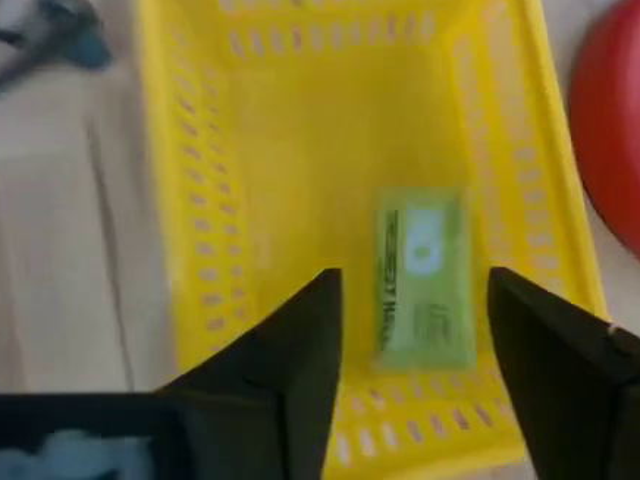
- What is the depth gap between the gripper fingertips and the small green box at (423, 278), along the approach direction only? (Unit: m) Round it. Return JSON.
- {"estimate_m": 0.05}
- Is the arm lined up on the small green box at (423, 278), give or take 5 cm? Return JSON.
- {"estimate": true}
